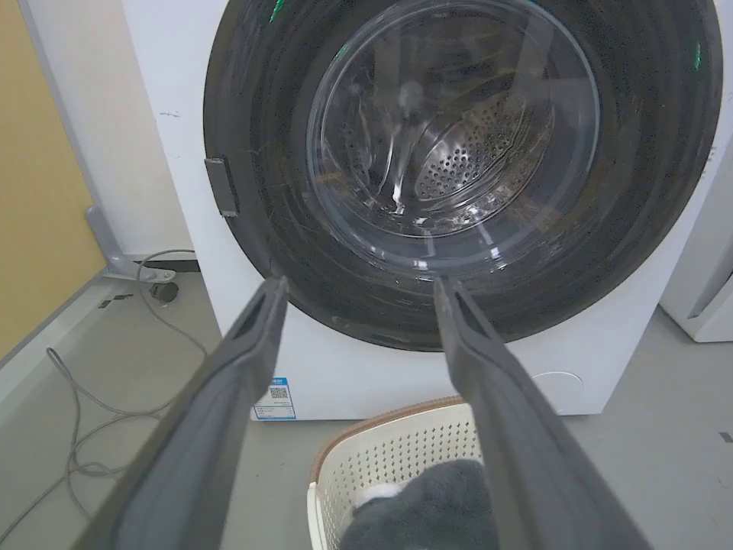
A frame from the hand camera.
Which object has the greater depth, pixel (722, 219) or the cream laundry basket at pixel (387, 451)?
Pixel (722, 219)
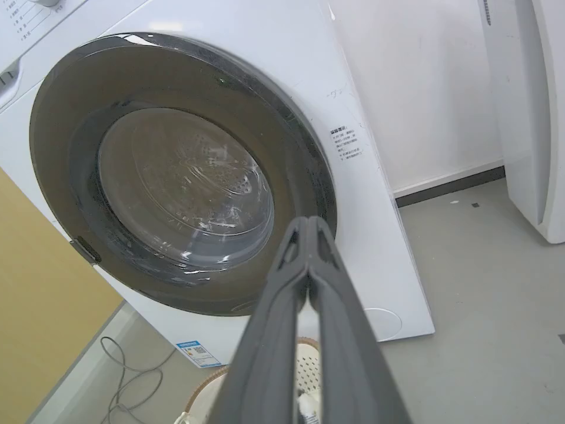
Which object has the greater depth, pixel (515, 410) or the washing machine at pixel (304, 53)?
Pixel (515, 410)
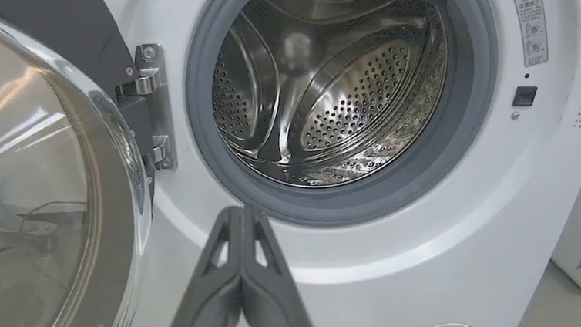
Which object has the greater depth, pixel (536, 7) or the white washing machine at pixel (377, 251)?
The white washing machine at pixel (377, 251)
